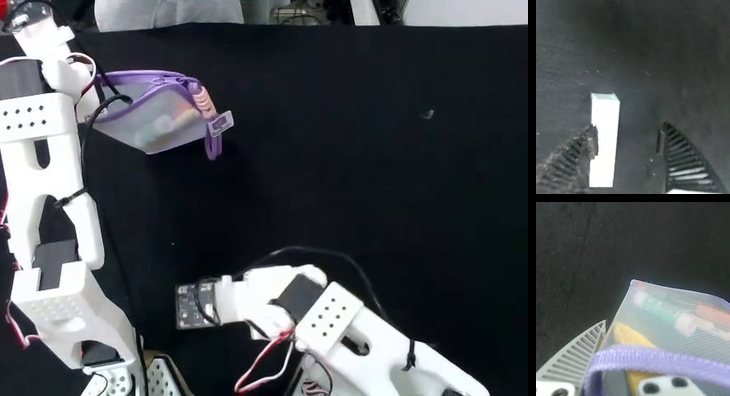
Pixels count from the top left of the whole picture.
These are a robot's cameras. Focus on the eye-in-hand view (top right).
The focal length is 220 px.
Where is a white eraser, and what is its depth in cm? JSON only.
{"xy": [604, 139], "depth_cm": 13.1}
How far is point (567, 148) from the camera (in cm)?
10.8
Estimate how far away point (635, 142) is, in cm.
15.7
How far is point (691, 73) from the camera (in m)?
0.150
